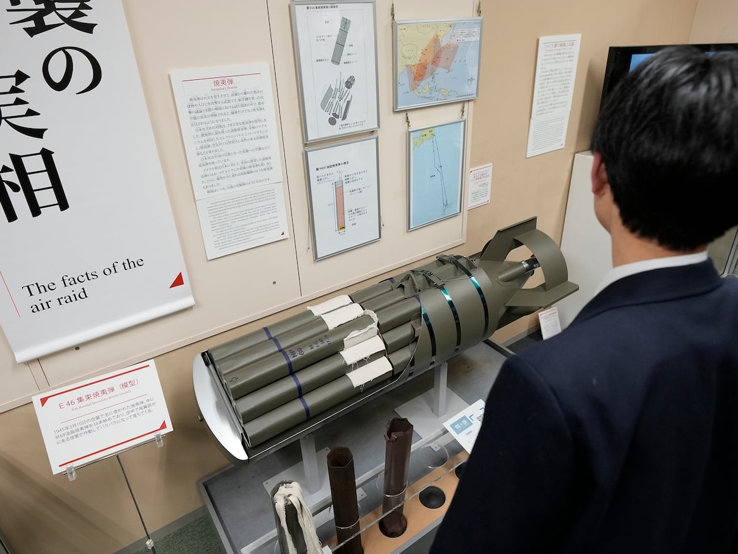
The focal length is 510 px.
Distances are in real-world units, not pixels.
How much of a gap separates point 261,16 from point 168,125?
15.2 inches

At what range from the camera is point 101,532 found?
1.80 m

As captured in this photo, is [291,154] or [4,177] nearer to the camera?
[4,177]

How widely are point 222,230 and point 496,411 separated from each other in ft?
3.83

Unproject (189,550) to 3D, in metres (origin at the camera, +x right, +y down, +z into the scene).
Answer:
(-0.64, 0.99, 1.89)

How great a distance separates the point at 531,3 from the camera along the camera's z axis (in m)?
1.94

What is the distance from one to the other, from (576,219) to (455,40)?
3.96 ft

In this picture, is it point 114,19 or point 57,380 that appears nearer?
point 114,19

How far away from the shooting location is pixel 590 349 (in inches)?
22.5

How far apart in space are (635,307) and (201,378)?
3.98 feet

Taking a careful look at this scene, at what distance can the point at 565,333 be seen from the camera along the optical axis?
0.62 meters

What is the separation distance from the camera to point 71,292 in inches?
56.5

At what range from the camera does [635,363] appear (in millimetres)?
557

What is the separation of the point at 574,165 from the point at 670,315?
2110 mm

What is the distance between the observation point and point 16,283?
4.46 feet

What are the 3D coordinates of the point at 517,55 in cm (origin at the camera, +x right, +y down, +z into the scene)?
(60, -89, 200)

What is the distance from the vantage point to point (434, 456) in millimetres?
1780

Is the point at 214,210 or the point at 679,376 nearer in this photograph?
the point at 679,376

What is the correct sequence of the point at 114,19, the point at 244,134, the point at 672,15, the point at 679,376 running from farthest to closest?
1. the point at 672,15
2. the point at 244,134
3. the point at 114,19
4. the point at 679,376

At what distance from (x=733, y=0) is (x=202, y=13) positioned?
2546 mm

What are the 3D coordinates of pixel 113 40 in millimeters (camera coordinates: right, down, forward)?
(-595, -557, 1278)

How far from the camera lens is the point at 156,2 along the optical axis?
1.30 metres

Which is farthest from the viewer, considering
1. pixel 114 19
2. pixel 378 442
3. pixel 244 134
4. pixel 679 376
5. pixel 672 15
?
pixel 672 15
